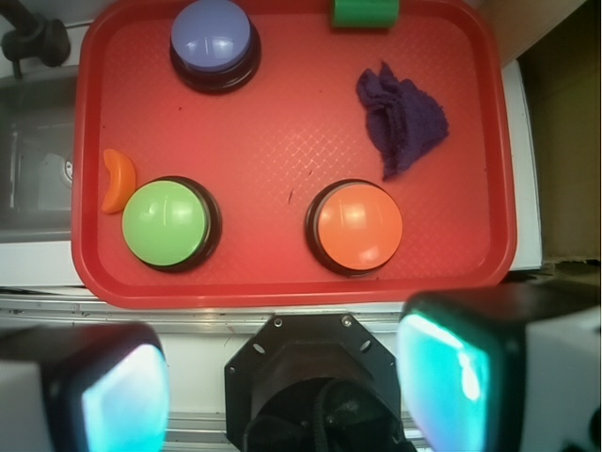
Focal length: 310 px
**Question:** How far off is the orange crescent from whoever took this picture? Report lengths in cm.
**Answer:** 29.2 cm

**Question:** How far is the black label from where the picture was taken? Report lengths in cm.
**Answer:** I don't see any black label in this image.

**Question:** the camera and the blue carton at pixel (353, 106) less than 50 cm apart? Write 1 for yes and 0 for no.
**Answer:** I don't see any blue carton in this image.

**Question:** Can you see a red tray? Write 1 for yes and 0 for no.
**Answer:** 1

